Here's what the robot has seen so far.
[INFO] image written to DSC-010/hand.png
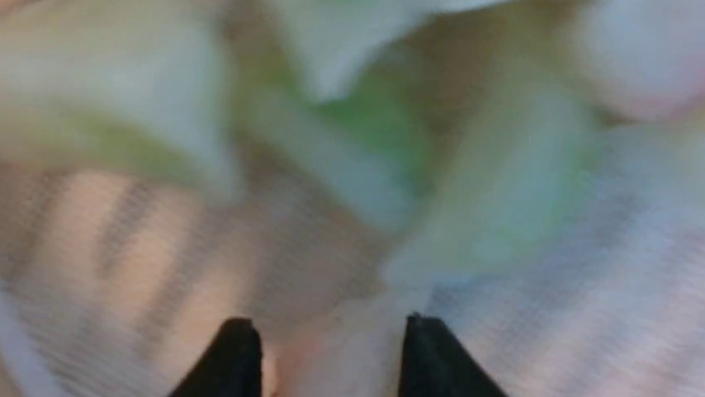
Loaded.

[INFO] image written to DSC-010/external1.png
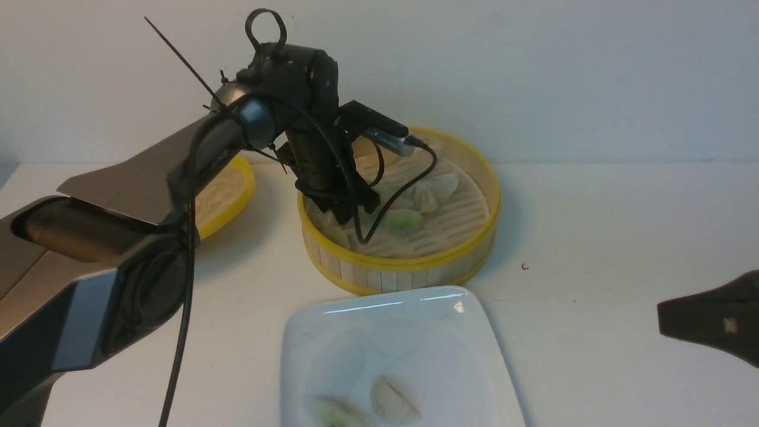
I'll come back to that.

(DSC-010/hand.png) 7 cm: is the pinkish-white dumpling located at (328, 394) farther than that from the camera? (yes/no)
Yes.

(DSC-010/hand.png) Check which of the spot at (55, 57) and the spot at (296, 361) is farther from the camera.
The spot at (296, 361) lies farther out.

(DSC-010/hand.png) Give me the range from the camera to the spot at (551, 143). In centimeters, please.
Its depth is about 10.7 cm.

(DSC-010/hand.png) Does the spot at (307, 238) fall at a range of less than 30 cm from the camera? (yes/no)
Yes.

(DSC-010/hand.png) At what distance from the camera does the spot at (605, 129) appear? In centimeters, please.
10.8 cm, roughly.

